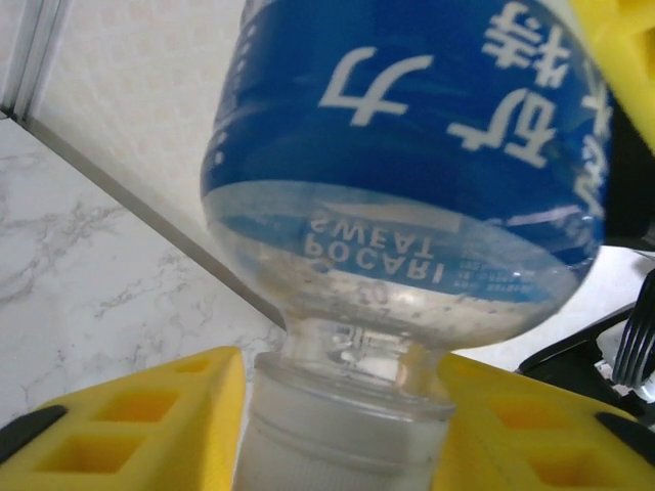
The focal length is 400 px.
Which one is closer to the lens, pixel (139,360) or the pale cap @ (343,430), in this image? The pale cap @ (343,430).
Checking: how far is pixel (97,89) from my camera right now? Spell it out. Sixty-seven centimetres.
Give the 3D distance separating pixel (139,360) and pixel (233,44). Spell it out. Forty-seven centimetres.
